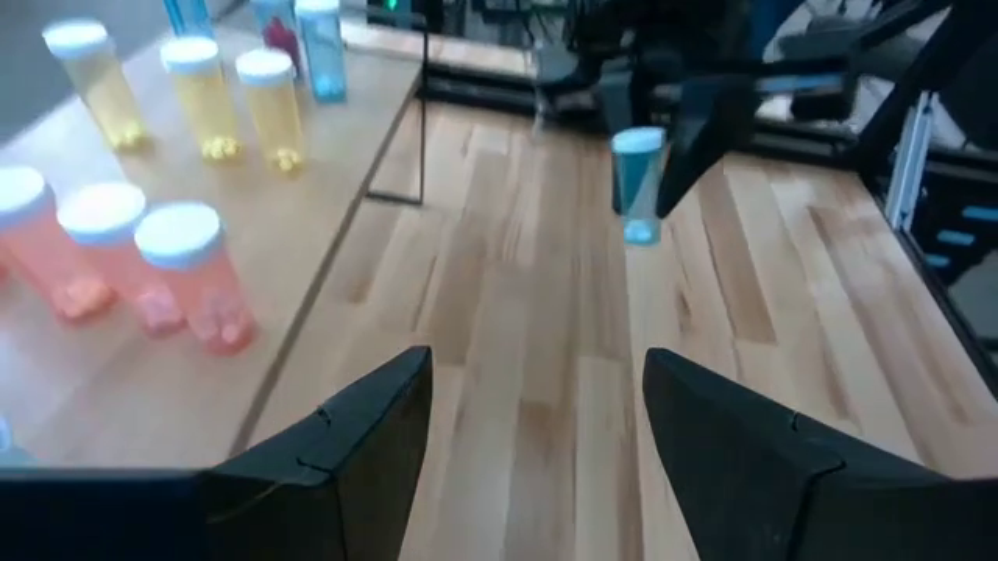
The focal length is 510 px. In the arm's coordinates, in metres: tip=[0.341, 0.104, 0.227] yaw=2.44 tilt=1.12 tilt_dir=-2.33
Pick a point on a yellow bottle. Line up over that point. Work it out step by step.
Yellow bottle: pixel (78, 39)
Going straight down, the gripper lands: below the image
Offset right in the image ~ -0.217 m
Offset up in the image ~ 0.199 m
Image right, in the arm's axes = (cos(yaw), sin(yaw)) = (cos(2.44), sin(2.44)) = (-0.764, 0.645)
Image up, in the arm's axes = (-sin(yaw), cos(yaw)) = (-0.645, -0.764)
Move = offset right * image right + offset up * image up = -0.217 * (-0.764, 0.645) + 0.199 * (-0.645, -0.764) = (0.037, -0.292) m
New position = tip + move = (0.341, 0.104) + (0.037, -0.292) = (0.378, -0.188) m
Distance to move = sqrt(0.037**2 + (-0.292)**2) = 0.294 m
Already lined up (within 0.02 m)? 0.294 >= 0.02, so no
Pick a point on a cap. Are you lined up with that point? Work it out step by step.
Cap: pixel (178, 232)
Going straight down, the gripper lands: below the image
Offset right in the image ~ -0.117 m
Offset up in the image ~ 0.069 m
Image right, in the arm's axes = (cos(yaw), sin(yaw)) = (cos(2.44), sin(2.44)) = (-0.764, 0.645)
Image up, in the arm's axes = (-sin(yaw), cos(yaw)) = (-0.645, -0.764)
Move = offset right * image right + offset up * image up = -0.117 * (-0.764, 0.645) + 0.069 * (-0.645, -0.764) = (0.045, -0.128) m
New position = tip + move = (0.341, 0.104) + (0.045, -0.128) = (0.386, -0.024) m
Distance to move = sqrt(0.045**2 + (-0.128)**2) = 0.136 m
Lined up (within 0.02 m)? 0.136 >= 0.02, so no
